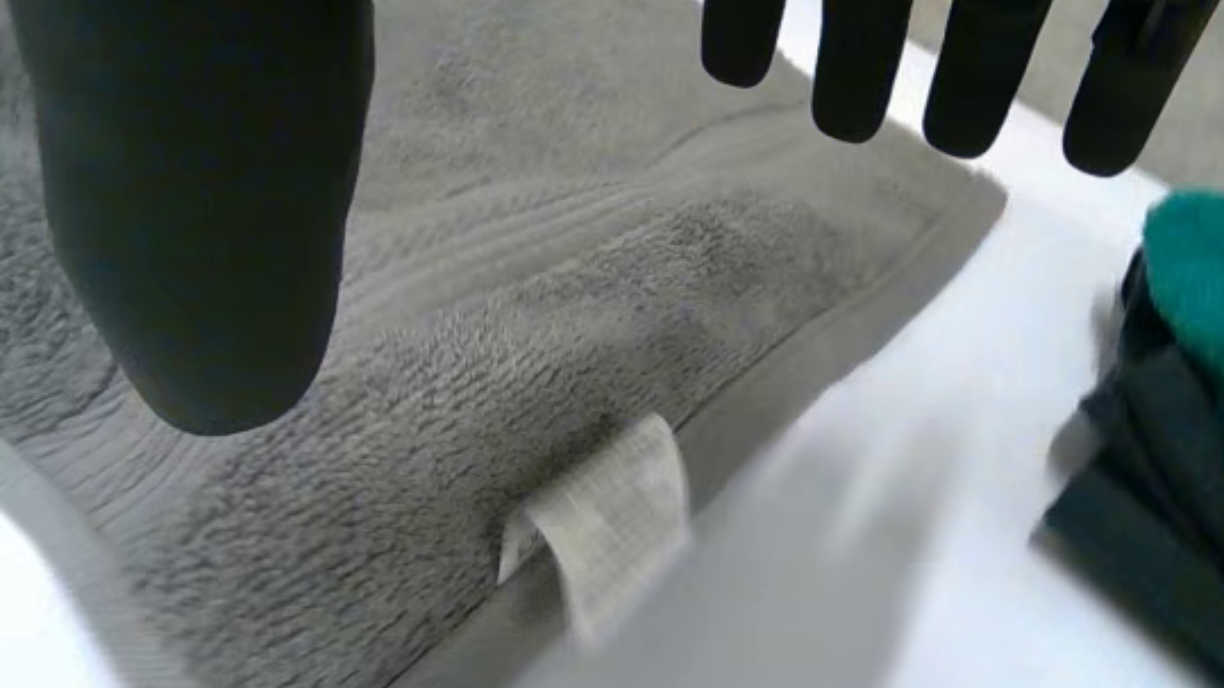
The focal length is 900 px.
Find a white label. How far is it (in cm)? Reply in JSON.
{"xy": [600, 518], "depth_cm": 19.4}
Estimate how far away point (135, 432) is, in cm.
17.5
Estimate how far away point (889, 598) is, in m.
0.218
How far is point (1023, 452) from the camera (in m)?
0.285
